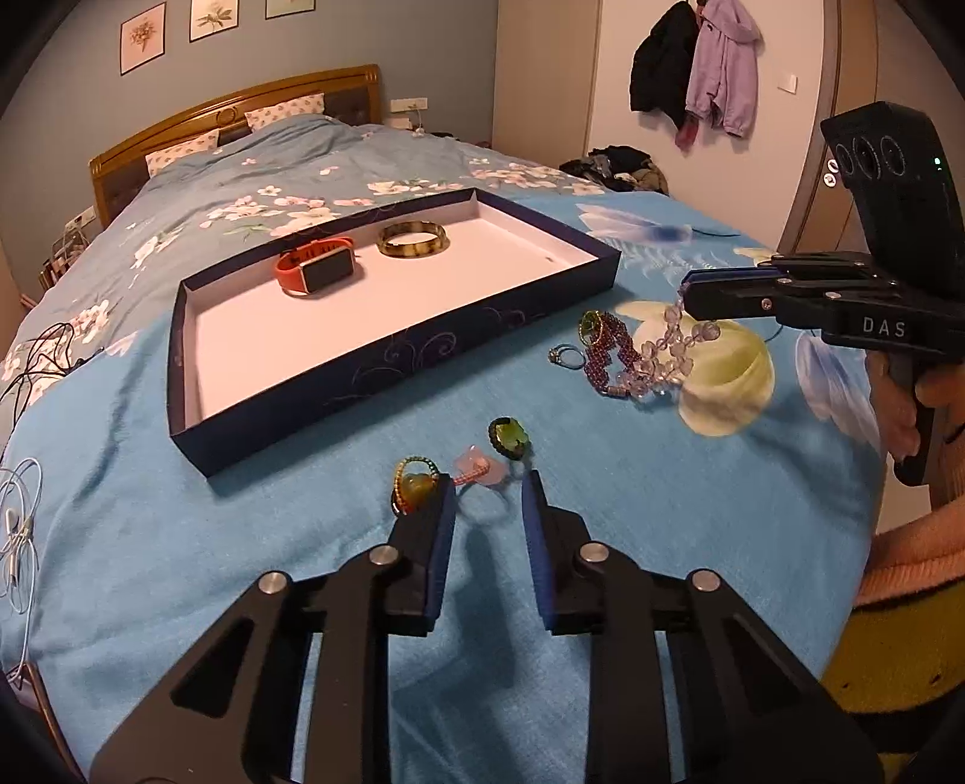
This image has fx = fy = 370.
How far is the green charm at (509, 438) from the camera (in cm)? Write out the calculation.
Actual size: about 2.1 cm
Edges: (495, 419), (523, 457)
Apparent size = sqrt((523 - 495)^2 + (457 - 419)^2) = 47 px
Distance = focal length * actual size / apparent size = 370 * 2.1 / 47 = 16.5 cm
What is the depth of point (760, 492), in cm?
14.6
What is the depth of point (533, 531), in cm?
9.5
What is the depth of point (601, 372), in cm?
20.1
